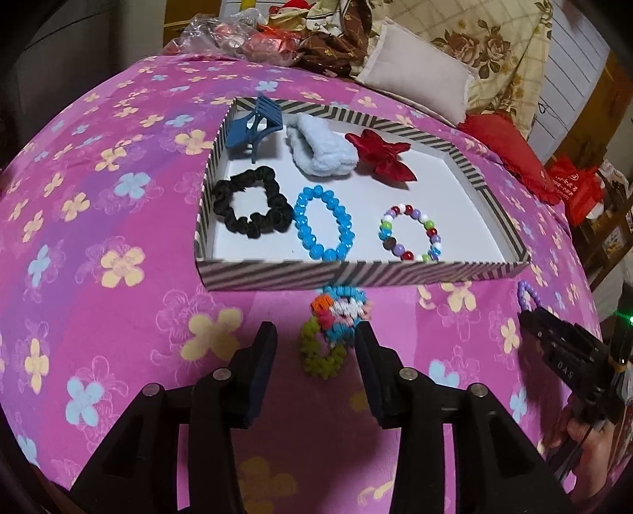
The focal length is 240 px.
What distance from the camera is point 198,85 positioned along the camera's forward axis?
0.32 m

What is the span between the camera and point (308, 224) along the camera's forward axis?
0.615 feet

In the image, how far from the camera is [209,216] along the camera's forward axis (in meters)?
0.14

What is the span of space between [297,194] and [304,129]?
6.5 centimetres

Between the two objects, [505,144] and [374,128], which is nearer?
[374,128]

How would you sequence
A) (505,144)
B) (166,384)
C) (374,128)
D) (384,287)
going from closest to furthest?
(166,384) < (384,287) < (374,128) < (505,144)

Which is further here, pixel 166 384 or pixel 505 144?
pixel 505 144

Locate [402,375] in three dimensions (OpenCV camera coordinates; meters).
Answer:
(0.029, 0.038, 0.073)

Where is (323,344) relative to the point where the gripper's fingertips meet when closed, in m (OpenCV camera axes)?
(0.004, 0.012, 0.009)

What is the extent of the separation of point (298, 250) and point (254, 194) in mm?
64

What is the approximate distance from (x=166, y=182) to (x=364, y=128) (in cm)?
24.7

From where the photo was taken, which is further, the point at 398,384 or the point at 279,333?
the point at 279,333

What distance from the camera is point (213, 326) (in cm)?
13.2

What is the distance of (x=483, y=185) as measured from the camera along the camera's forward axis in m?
0.27

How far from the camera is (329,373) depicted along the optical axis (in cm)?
13.1

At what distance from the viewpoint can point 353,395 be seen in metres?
0.13

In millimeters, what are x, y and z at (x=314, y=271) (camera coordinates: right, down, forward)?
(-1, 4, 135)

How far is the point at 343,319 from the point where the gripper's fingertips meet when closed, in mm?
22

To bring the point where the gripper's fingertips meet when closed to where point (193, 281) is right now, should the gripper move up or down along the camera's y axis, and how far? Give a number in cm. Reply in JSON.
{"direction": "up", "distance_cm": 2.4}

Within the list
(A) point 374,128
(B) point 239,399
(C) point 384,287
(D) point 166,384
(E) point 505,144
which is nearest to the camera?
(B) point 239,399

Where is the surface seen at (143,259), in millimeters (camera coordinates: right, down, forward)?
(-123, -4, 141)

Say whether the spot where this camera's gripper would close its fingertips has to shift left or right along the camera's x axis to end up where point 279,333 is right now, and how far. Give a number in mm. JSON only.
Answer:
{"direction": "left", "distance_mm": 22}

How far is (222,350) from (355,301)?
0.09m

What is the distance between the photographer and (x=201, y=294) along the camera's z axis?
141 millimetres

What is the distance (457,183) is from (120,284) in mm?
412

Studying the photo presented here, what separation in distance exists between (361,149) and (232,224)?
14.8cm

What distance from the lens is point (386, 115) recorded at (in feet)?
1.25
